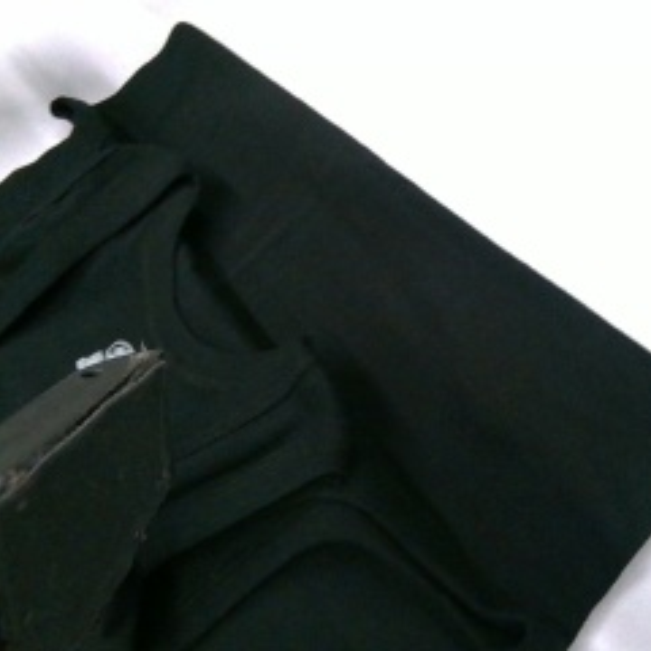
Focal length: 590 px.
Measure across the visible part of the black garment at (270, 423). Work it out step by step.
True size: about 18.5 cm
Opposite edges: (142, 604), (430, 199)
Size in pixels = sqrt((430 - 142)^2 + (604 - 199)^2) = 497 px
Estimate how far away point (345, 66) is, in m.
0.31
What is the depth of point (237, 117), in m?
0.31
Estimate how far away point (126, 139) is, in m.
0.32
